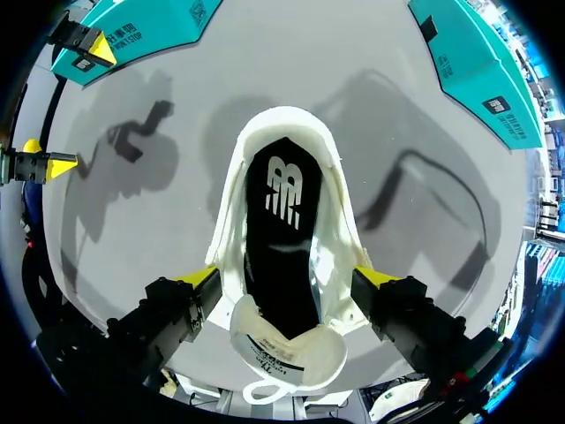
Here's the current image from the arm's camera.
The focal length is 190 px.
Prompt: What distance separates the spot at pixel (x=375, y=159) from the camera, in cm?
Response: Depth: 19.8 centimeters.

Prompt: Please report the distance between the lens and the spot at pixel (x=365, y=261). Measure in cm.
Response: The camera is 10.5 centimeters from the spot at pixel (x=365, y=261).

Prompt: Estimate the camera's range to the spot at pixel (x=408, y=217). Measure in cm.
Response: It's roughly 20.4 centimeters from the lens.

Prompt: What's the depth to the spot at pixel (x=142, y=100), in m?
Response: Approximately 0.183 meters.

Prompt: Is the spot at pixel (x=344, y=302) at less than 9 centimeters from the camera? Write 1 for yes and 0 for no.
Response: 0

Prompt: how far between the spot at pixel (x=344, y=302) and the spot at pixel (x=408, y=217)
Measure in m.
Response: Close to 0.158 meters.

